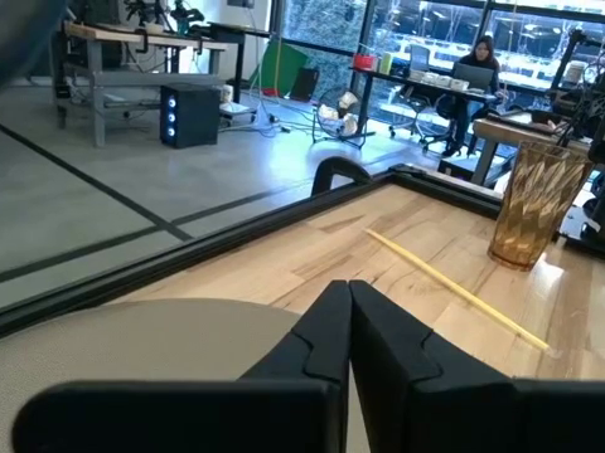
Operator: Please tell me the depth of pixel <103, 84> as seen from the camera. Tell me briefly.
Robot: 3.00 metres, roughly.
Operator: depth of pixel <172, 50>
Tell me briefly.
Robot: Roughly 3.57 metres from the viewpoint.
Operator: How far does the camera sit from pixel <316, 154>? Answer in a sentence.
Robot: The camera is 3.95 metres from pixel <316, 154>.
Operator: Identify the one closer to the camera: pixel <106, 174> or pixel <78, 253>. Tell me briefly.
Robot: Closer: pixel <78, 253>
